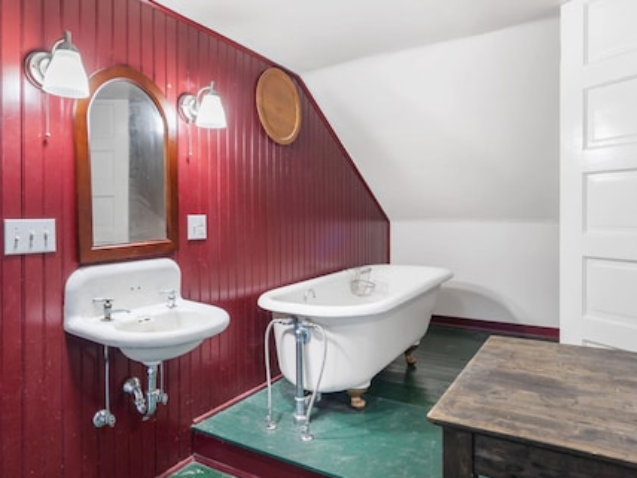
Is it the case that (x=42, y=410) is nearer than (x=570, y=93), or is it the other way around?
(x=42, y=410)

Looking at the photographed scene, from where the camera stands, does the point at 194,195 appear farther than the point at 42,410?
Yes

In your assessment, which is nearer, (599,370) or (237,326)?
(599,370)

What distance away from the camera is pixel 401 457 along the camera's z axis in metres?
1.84

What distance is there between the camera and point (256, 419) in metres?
2.17

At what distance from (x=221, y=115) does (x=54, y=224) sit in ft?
2.87

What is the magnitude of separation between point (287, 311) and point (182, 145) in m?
0.97

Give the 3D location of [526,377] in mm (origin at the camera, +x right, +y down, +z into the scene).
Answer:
(574, 381, 1162)

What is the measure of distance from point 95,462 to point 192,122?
1.53m

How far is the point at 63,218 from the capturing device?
1.54 metres

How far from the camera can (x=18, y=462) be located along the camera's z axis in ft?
4.70

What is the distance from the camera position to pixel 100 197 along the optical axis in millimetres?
1670

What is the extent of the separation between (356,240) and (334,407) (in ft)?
5.66

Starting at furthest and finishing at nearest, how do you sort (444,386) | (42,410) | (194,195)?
1. (444,386)
2. (194,195)
3. (42,410)

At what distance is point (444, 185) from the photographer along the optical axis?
346 cm

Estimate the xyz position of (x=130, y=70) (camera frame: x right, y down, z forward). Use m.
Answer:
(-0.81, -0.73, 1.75)

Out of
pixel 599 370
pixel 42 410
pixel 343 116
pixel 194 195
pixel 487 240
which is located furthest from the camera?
pixel 487 240

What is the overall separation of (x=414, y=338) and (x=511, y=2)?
6.57 feet

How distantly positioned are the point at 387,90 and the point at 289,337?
5.75 ft

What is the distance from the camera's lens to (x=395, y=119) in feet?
9.84

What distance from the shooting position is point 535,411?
971mm

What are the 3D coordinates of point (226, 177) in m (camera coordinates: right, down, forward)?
(-0.51, -0.34, 2.28)

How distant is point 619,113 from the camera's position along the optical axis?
1.79 m
